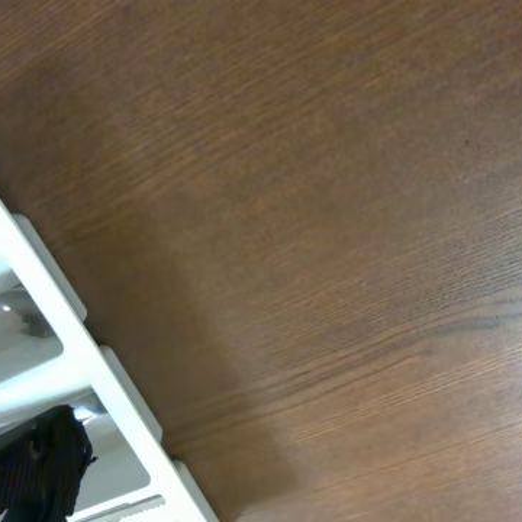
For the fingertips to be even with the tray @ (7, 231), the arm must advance 20 cm.
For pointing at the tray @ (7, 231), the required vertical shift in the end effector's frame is down.
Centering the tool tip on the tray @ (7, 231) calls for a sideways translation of 19 cm to the left.
